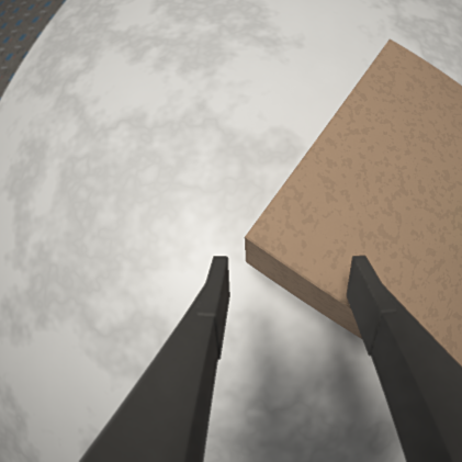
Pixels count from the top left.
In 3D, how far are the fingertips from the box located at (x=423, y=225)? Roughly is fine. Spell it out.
seven centimetres
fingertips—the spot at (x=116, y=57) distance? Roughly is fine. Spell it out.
twenty-six centimetres
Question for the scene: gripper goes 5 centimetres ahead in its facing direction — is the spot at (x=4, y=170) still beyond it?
yep
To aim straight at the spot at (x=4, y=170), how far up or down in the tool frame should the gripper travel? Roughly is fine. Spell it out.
two centimetres up
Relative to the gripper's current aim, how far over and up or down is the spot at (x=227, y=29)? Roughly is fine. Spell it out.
four centimetres to the left and thirteen centimetres up
